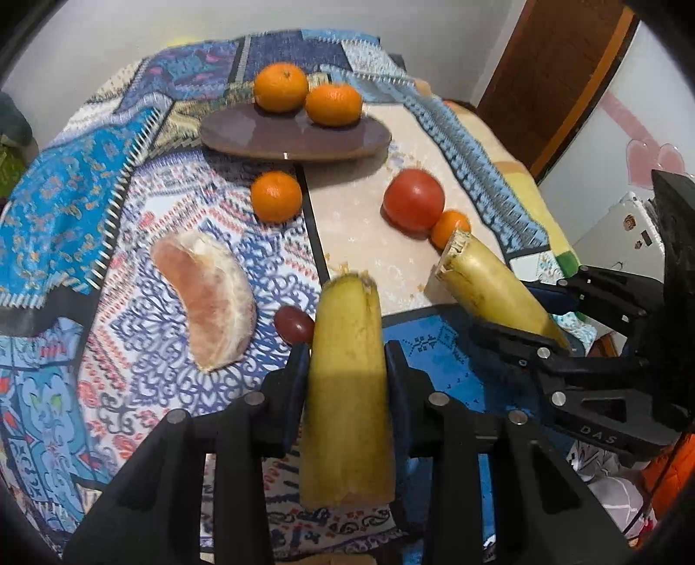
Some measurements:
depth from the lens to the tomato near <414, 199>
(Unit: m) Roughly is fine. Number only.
0.18
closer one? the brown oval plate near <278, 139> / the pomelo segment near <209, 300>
pomelo segment
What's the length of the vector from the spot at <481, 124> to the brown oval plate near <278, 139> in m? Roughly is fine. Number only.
0.34
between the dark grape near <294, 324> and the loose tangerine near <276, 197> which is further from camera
loose tangerine
